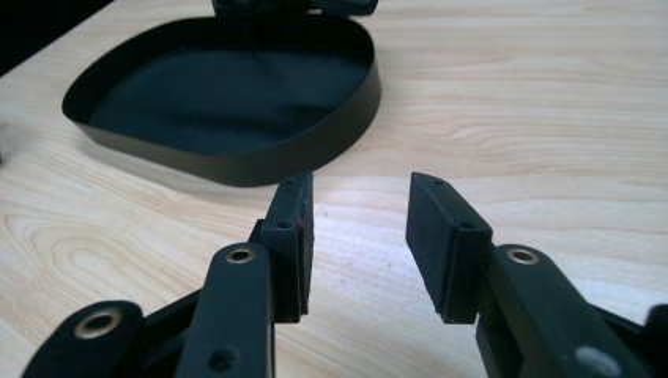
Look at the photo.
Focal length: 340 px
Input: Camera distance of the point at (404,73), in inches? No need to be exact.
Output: 10 inches
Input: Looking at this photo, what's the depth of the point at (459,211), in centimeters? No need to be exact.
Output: 8 centimeters
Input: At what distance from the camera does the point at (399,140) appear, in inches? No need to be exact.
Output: 8 inches
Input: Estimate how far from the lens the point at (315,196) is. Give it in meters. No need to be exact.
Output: 0.20 meters
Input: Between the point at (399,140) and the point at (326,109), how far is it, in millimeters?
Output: 62 millimeters
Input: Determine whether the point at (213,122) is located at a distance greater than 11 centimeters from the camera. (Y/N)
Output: Y
